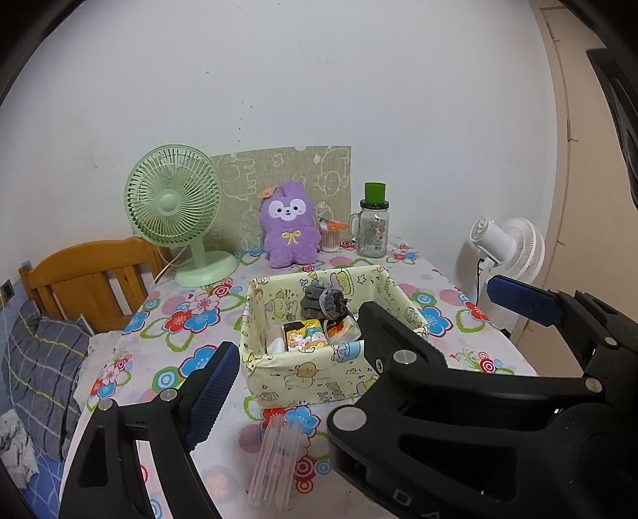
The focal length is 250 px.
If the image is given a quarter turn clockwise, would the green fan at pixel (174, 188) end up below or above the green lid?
above
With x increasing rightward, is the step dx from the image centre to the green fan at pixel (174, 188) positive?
no
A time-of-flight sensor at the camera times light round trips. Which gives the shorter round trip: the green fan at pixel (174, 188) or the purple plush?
the green fan
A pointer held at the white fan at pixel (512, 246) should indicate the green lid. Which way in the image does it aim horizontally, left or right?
left
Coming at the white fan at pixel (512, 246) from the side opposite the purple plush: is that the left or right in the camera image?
right
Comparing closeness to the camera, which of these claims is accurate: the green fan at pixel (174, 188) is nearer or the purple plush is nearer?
the green fan is nearer
